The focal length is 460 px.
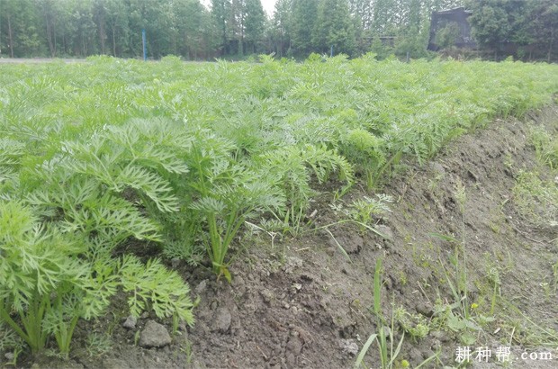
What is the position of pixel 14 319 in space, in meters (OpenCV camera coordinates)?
(-1.01, 0.52, 1.77)

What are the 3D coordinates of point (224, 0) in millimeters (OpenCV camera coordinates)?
(-4224, -14278, 36000)

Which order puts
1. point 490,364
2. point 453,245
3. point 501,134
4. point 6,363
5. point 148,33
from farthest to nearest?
point 148,33, point 501,134, point 453,245, point 490,364, point 6,363

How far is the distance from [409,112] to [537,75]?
8.28 metres

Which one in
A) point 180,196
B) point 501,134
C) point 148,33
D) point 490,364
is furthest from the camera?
point 148,33

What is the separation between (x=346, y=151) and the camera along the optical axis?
10.8 ft

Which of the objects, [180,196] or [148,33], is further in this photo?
[148,33]

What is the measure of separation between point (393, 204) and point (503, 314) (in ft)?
3.27

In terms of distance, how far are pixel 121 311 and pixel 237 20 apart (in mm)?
36299

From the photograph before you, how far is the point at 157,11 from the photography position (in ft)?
101

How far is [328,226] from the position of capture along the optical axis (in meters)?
2.83

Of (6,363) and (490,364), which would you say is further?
(490,364)

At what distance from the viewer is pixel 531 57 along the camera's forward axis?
2877 centimetres

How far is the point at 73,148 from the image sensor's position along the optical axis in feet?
5.23

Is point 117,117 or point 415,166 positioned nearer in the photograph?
point 117,117

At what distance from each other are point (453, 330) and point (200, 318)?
4.77ft

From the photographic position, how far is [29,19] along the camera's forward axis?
26188 mm

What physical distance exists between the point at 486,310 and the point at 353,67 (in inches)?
139

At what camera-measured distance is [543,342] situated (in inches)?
106

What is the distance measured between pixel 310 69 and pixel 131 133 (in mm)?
3140

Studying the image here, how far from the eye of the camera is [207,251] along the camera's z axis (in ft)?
7.39

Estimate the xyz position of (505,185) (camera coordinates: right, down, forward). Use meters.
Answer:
(2.46, 0.01, 5.04)

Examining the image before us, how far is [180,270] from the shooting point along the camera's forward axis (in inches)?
85.7
